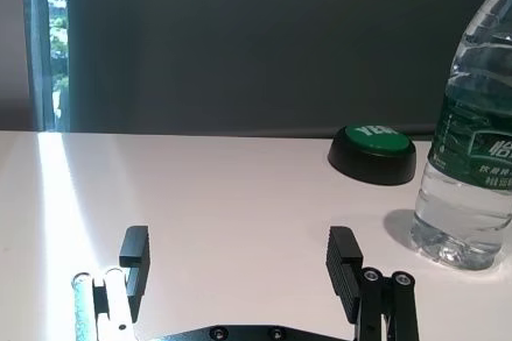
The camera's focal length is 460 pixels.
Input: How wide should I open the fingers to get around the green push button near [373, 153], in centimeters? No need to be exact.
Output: roughly 8 cm
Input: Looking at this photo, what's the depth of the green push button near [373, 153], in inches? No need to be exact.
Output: roughly 17 in
